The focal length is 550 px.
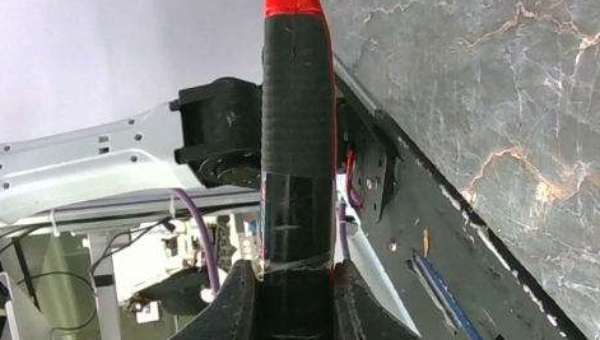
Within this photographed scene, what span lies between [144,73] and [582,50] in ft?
2.08

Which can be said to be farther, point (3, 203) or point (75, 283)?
point (75, 283)

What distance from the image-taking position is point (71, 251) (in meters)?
0.81

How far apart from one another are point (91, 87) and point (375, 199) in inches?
18.71

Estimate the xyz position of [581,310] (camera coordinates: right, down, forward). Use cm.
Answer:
(11.9, 5.9, 22.7)

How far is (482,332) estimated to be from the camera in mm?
309

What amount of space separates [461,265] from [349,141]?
191mm

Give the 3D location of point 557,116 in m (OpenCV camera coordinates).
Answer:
(0.110, -0.023, 0.235)

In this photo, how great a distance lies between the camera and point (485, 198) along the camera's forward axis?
0.974 feet

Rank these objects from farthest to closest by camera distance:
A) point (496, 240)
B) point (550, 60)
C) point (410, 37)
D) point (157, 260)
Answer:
point (157, 260)
point (410, 37)
point (496, 240)
point (550, 60)

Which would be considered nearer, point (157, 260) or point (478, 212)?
point (478, 212)

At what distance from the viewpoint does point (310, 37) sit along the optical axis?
0.13 m

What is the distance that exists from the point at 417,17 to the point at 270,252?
280 millimetres

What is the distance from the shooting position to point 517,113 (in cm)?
26.3

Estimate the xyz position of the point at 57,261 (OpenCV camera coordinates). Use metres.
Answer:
(-0.354, 0.135, 0.798)

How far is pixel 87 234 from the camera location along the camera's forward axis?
81.9 centimetres

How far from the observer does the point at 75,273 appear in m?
0.81

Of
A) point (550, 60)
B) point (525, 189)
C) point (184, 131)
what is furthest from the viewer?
point (184, 131)

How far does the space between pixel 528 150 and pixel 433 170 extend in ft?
0.35

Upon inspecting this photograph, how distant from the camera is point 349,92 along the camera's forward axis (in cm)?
50.9

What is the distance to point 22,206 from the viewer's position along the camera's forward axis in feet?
1.54

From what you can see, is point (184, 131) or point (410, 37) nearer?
point (410, 37)

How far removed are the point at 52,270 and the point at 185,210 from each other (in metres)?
0.21
